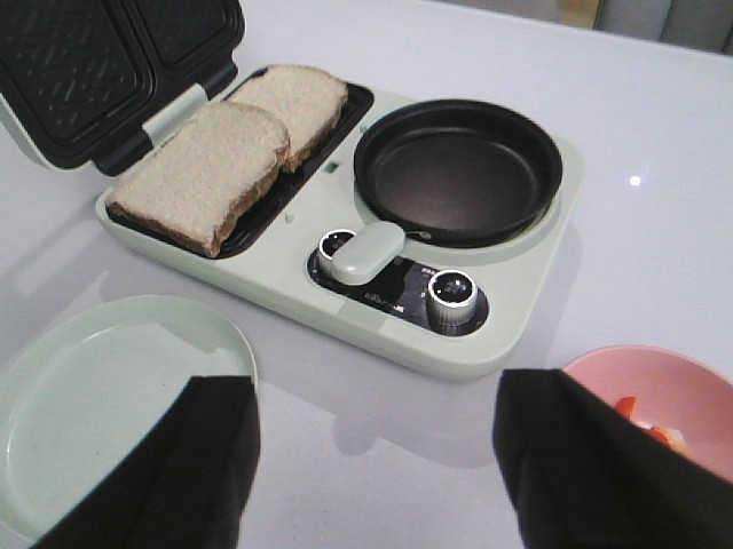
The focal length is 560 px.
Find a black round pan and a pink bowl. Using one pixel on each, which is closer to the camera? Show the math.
Black round pan: pixel (462, 172), depth ≈ 47.3 cm
Pink bowl: pixel (680, 395), depth ≈ 35.2 cm
Comparison: 35.2 < 47.3
Closer: pink bowl
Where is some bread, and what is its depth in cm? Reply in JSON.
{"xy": [189, 193], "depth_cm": 43.0}
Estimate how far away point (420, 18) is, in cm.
76.5
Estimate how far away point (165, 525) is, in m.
0.07
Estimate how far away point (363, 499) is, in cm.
35.5
